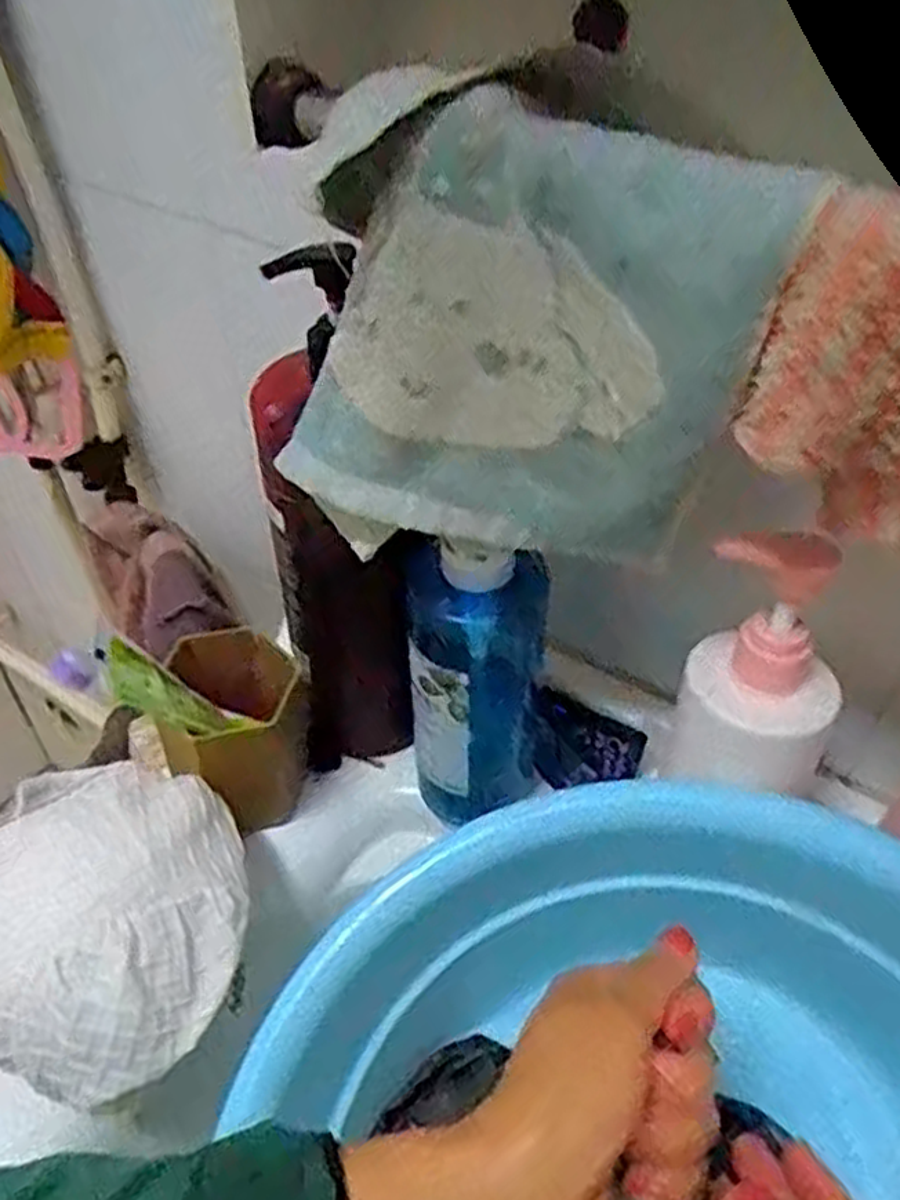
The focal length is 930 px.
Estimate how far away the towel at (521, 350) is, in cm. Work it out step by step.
Opposite edges: (532, 111), (363, 555)
Actual size ≈ 17.9 cm
Apparent size = sqrt((532 - 363)^2 + (555 - 111)^2) = 475 px
Depth = focal length * actual size / apparent size = 930 * 17.9 / 475 = 35.0 cm
